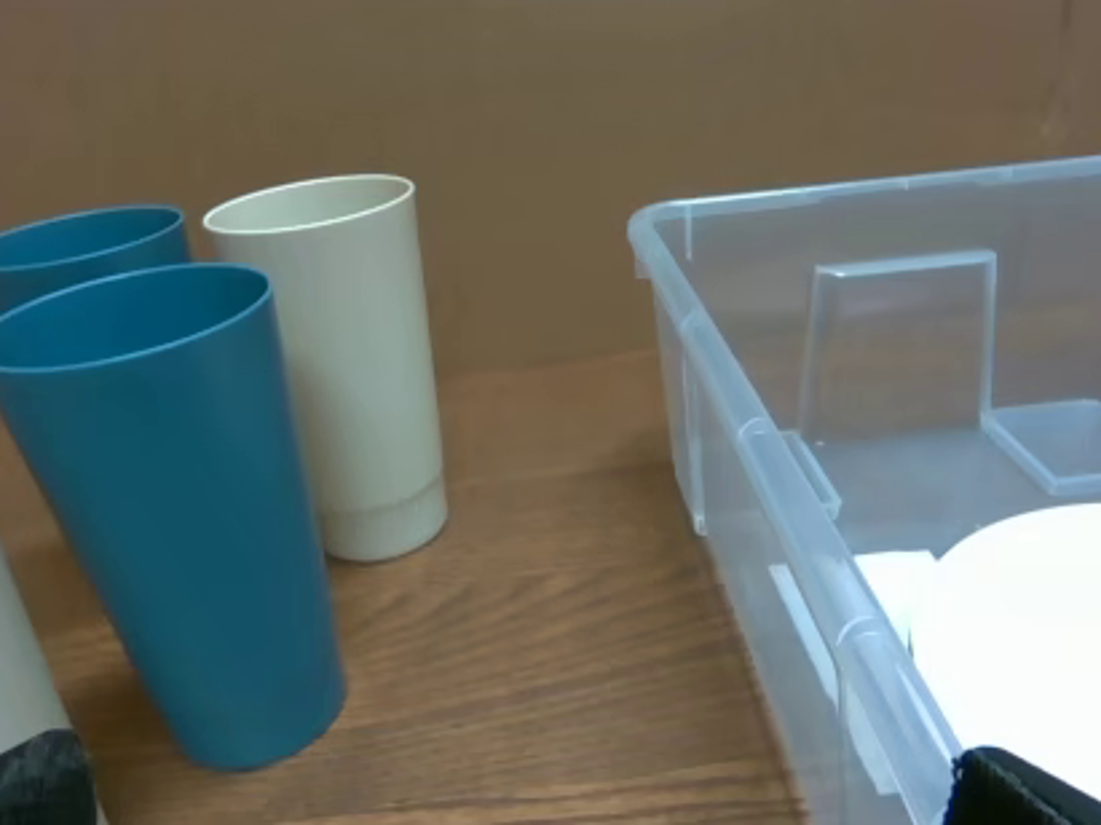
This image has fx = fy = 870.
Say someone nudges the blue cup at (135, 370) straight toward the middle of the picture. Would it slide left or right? right
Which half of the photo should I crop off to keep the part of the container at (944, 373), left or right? left
